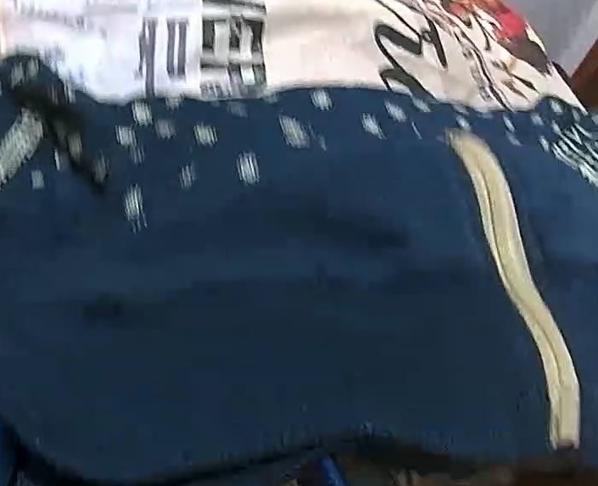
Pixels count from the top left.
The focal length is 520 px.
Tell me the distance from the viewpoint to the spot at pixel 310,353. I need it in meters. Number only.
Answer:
0.12
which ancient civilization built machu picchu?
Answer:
machu picchu was built by the inca in the 15th century.
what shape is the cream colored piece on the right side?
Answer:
a long, slightly curved strip
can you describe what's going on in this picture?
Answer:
a dark blue piece of fabric fills most of the view, with small pale marks along its upper part and a cream strip running down its right side. behind it at the top is a light cloth printed with dark lettering and some red. the picture is a bit blurry.
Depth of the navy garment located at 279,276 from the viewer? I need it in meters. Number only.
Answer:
0.13
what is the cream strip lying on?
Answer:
the dark blue fabric
